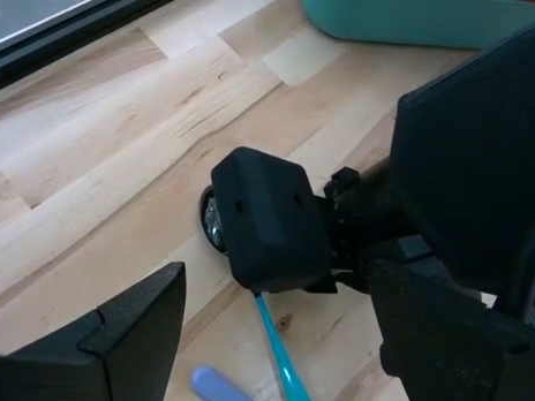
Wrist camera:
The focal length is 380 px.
Operator question: is the teal handle on the right of the gripper? Answer yes or no.
Yes.
Along the gripper frame's vertical axis, how far is the teal handle from where the gripper points? Roughly is fine. Spell it out.
Down: one hundred forty-nine millimetres.
